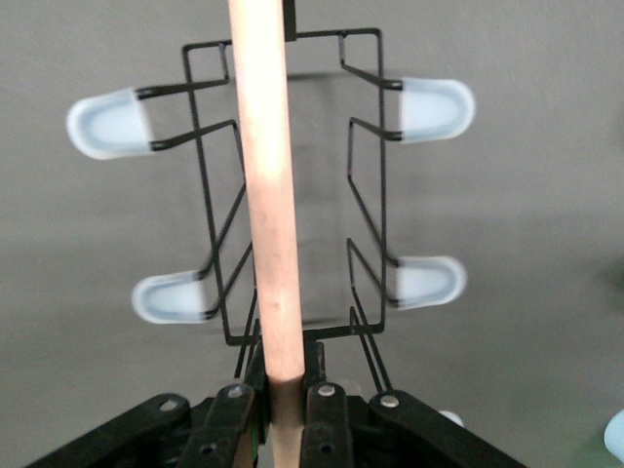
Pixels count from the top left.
When the pale blue caps located at (434, 107) and pixel (250, 241) are compared by distance to the camera, the closer is the pale blue caps located at (434, 107).
When pixel (128, 30) and pixel (501, 269) are compared by distance to the camera, the closer is pixel (128, 30).
Pixel (416, 198) lies at roughly 0.36 metres from the camera.
